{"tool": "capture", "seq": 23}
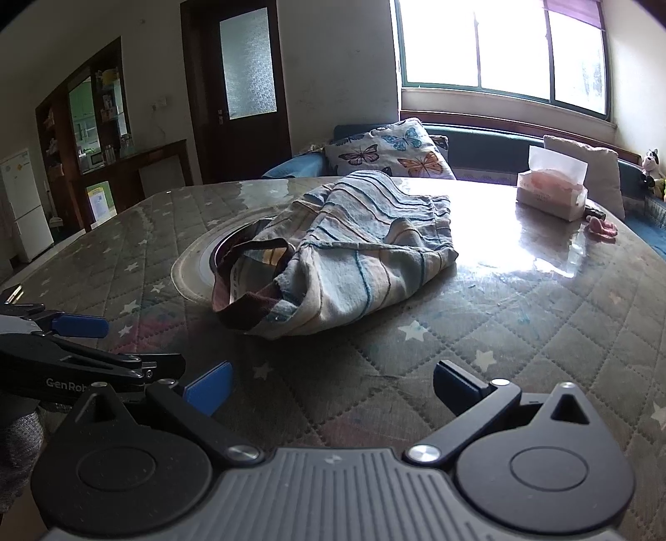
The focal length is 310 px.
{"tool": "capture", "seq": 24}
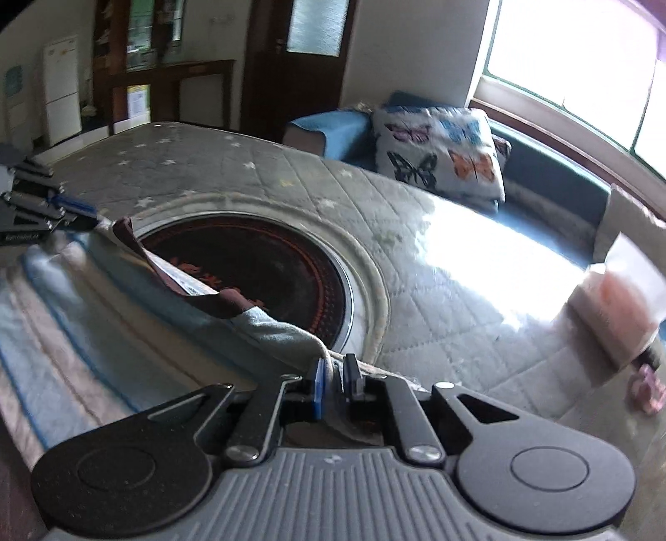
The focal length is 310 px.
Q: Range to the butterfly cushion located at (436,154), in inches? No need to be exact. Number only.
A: 48
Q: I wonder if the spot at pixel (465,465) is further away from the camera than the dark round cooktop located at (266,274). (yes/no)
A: No.
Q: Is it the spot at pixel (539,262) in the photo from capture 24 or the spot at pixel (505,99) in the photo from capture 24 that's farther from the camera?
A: spot at pixel (505,99) in the photo from capture 24
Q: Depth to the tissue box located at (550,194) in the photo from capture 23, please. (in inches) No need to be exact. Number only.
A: 16
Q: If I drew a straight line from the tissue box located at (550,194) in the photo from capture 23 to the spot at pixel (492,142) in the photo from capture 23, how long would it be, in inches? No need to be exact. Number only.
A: 58
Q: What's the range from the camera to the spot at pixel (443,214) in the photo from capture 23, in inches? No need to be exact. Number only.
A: 16
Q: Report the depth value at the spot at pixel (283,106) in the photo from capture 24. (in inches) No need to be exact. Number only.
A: 81
